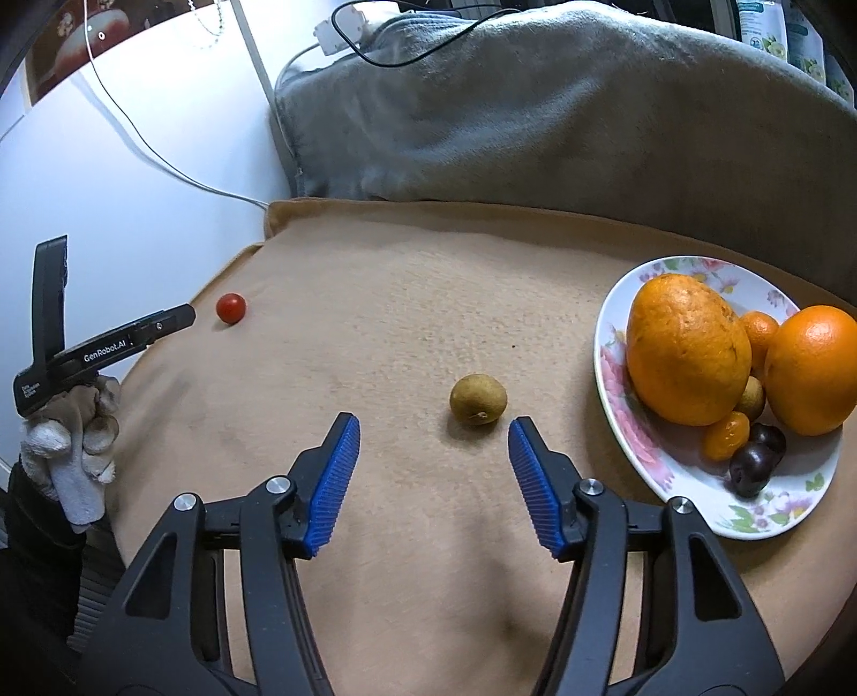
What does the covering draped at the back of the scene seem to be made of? Soft, plush fabric
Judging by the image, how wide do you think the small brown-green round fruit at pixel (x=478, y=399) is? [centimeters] Roughly 2.8 cm.
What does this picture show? A gripper's open jaws reach over a tan cloth-covered surface with a small round brownish-green fruit, a little red fruit and a floral plate of fruit, while a gloved hand holds a black device at the left.
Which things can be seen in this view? Gripper jaws, fruit, plate, cloths, gloved hand, black device, cables
